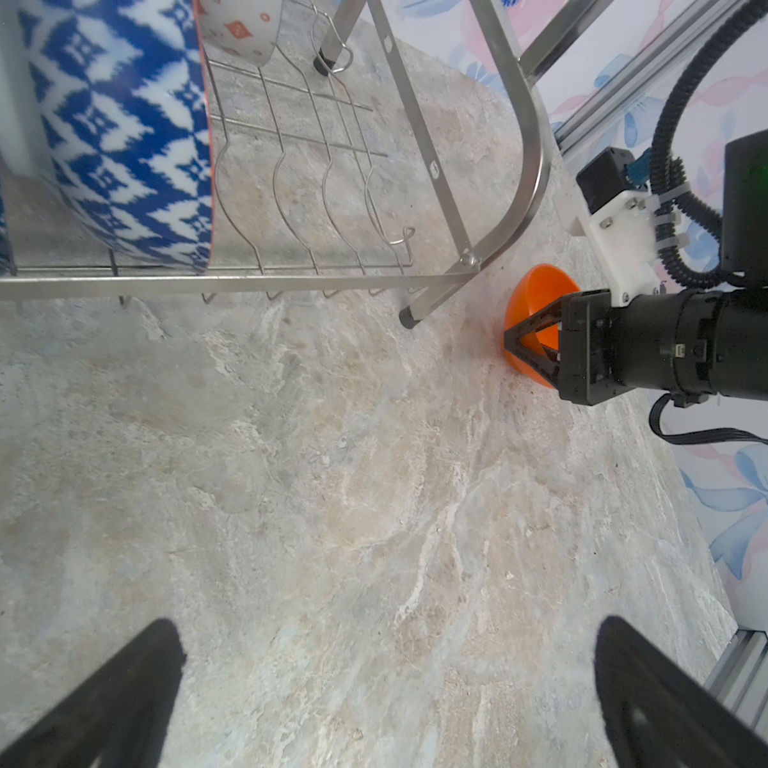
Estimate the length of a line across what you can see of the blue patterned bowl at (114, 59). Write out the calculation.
Actual size ≈ 4.7 cm
Edge pixels: (48, 142), (208, 126)
Size in pixels = √((208 − 48)² + (142 − 126)²) = 161 px
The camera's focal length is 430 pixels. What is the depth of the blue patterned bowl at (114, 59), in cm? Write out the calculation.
Depth = focal length × actual size / size in pixels = 430 × 4.7 / 161 = 12.6 cm
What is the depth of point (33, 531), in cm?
17.9
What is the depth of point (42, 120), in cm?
12.3
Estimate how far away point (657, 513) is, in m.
0.492
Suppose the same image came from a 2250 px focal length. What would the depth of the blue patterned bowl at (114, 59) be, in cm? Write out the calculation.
Depth = focal length × actual size / size in pixels = 2250 × 4.7 / 161 = 65.7 cm
